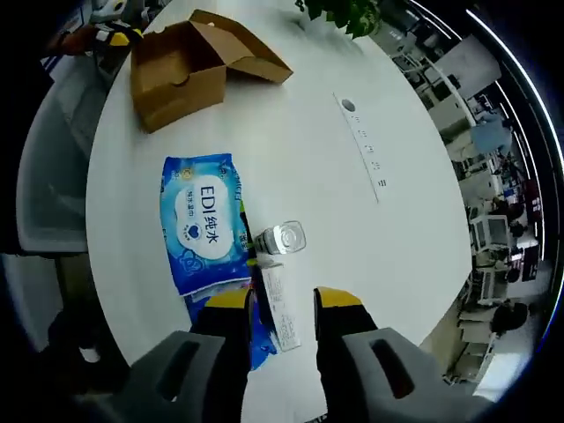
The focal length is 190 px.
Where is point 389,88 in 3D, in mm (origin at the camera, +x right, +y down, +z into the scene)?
(405, -458, 515)

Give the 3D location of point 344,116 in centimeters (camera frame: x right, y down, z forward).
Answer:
(14.5, -21.8, 38.7)

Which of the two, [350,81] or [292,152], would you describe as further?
[350,81]

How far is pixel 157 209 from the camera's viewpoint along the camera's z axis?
0.239 metres

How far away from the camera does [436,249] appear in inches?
15.90

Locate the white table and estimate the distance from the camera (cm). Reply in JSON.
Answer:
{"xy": [308, 132], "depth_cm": 34.5}

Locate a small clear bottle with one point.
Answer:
(280, 238)

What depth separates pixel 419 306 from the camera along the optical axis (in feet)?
1.133

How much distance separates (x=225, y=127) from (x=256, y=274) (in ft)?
0.816

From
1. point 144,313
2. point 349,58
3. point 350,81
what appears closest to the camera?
point 144,313

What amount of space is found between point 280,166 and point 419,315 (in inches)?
20.62

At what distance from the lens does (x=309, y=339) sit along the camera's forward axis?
0.259m

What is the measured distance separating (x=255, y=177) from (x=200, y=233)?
0.415 ft

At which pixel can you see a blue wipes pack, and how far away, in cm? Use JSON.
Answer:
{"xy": [201, 225], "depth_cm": 22.1}

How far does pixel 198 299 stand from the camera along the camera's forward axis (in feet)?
0.635

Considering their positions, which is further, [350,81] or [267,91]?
[350,81]

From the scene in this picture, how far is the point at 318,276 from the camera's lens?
0.948 feet

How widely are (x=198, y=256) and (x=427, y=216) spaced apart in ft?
1.833

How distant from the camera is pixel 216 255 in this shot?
0.220 meters

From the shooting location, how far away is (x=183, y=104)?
0.247 meters
